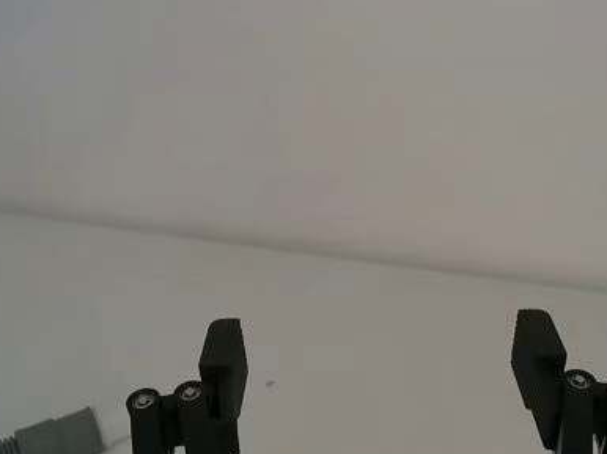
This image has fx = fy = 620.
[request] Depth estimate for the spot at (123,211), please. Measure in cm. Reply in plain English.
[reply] The range from the camera to the spot at (123,211) is 54.5 cm.
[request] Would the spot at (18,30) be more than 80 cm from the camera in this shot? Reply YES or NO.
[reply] NO
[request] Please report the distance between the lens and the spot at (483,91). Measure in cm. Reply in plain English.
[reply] The spot at (483,91) has a depth from the camera of 41.2 cm.
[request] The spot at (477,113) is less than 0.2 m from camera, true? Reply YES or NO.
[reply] NO
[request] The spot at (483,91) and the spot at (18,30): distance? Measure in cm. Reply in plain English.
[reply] The distance of the spot at (483,91) from the spot at (18,30) is about 34.0 cm.
